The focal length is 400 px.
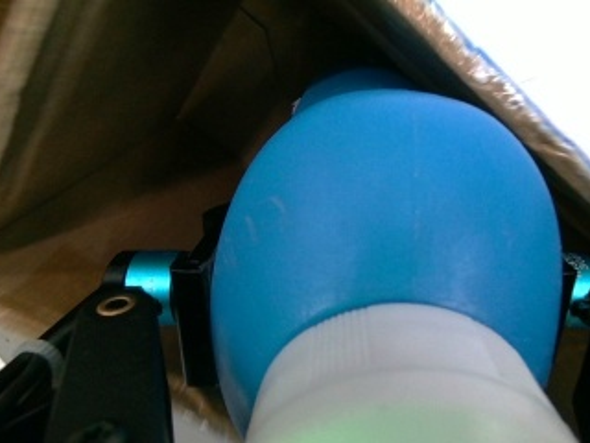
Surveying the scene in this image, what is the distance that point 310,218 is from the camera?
0.222 feet

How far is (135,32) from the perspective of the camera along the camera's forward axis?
10.9 centimetres

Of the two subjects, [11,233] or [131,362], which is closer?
[131,362]

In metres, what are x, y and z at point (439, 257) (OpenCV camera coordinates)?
(0.024, 0.006, 0.064)

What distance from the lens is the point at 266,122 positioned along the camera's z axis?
0.226 meters

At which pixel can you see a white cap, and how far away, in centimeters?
[406, 379], 4.8 centimeters

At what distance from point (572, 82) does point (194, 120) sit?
208 millimetres

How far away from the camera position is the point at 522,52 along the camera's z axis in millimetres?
202

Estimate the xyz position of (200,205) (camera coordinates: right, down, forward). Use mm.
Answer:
(-40, -7, 173)

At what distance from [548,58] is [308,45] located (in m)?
0.127

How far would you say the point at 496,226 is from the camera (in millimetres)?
65

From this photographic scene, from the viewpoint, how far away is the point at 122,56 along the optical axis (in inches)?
4.27

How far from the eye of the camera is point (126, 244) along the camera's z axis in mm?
126

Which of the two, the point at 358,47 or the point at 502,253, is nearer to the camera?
the point at 502,253

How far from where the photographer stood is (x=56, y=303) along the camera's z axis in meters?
0.097

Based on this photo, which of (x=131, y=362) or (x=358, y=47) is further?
(x=358, y=47)

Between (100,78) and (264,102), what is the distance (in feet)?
0.416

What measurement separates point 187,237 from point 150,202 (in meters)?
0.019
